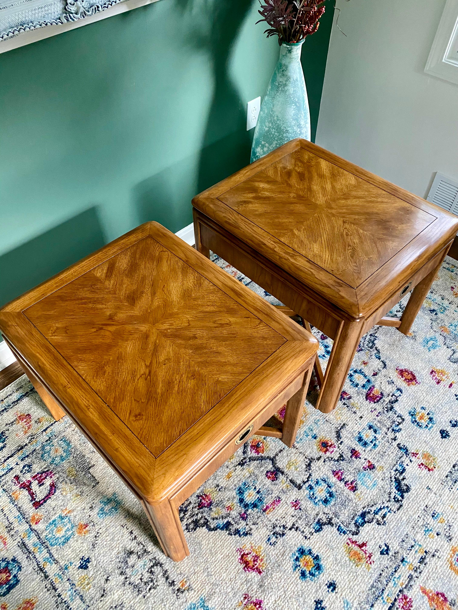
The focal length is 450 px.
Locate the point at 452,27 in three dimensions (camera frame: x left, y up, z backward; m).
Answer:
(-0.77, 0.95, -1.55)

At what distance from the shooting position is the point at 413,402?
1438 millimetres

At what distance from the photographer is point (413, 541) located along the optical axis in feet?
3.83

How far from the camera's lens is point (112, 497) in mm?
1245

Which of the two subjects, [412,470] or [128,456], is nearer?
[128,456]

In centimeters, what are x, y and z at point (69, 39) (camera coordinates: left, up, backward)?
(40, 67, -114)

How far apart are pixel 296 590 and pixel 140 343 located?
2.34 feet

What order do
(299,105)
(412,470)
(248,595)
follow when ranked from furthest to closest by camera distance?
1. (299,105)
2. (412,470)
3. (248,595)

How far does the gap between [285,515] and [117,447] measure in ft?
1.92

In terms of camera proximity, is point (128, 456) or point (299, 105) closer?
point (128, 456)

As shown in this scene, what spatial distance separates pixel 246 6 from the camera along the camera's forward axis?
1.51 m

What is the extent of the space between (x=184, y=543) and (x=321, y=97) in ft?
6.29

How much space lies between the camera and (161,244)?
4.07 feet

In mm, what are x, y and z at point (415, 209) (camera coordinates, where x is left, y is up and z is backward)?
(-534, 273, -1295)

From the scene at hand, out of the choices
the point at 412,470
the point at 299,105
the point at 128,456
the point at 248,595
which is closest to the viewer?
the point at 128,456

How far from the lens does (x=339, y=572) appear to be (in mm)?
1124

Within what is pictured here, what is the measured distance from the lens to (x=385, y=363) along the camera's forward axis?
154cm

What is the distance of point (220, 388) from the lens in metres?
0.94

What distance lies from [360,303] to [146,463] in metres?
0.59

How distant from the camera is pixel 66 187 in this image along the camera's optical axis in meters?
1.37

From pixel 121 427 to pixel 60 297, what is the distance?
398 mm

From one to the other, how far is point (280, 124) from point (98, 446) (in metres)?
1.24

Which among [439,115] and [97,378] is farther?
[439,115]
